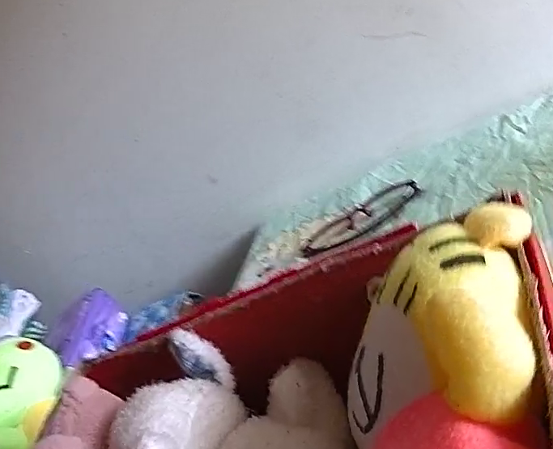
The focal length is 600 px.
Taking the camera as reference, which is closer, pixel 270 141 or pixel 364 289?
pixel 364 289

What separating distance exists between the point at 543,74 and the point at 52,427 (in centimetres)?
56.8

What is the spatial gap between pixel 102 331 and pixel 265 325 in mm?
436

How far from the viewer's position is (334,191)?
27.26 inches

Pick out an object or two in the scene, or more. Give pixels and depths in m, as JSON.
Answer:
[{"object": "white plush", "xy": [173, 438], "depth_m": 0.265}, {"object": "box", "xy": [550, 308], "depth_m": 0.193}]

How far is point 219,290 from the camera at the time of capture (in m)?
0.831

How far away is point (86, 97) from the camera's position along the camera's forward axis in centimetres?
70.6

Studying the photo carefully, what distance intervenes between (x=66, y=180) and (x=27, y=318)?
203 millimetres

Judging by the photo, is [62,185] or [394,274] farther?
[62,185]

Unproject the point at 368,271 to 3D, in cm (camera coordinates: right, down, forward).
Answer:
(4.5, 2.2, 29.4)

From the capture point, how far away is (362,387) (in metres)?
0.230

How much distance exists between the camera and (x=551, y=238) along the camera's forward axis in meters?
0.417

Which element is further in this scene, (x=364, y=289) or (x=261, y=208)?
(x=261, y=208)

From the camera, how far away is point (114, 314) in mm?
740

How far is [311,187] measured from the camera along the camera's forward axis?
28.34 inches

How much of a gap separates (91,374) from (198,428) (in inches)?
5.13

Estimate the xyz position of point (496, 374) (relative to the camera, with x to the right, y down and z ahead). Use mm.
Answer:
(67, 42, 169)

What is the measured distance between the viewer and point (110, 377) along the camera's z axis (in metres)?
0.370
